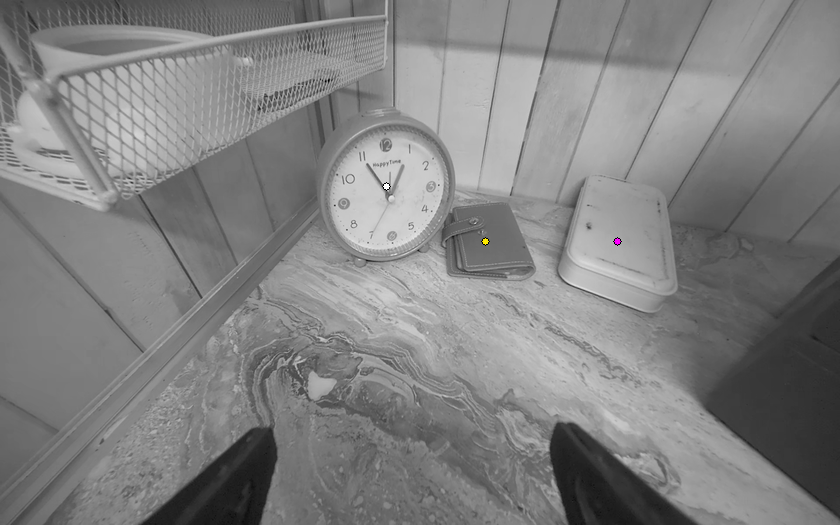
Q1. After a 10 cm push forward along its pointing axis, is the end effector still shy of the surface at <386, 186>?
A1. yep

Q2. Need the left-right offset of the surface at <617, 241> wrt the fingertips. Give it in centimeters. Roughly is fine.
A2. right by 20

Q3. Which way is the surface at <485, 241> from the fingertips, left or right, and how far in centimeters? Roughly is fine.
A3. right by 7

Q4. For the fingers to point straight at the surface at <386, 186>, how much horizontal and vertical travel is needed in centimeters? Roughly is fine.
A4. left by 2, up by 3

